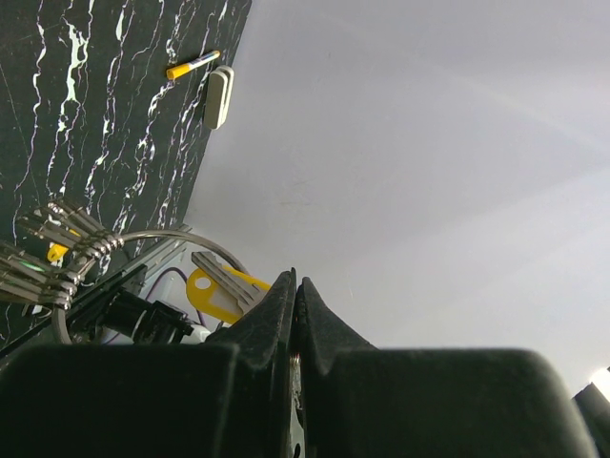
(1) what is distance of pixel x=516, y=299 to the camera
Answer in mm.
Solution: 770 mm
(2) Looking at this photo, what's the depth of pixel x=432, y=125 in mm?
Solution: 681 mm
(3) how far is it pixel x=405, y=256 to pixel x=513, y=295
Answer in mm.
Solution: 238 mm
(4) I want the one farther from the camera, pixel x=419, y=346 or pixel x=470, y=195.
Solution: pixel x=419, y=346
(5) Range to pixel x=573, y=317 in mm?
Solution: 763 mm
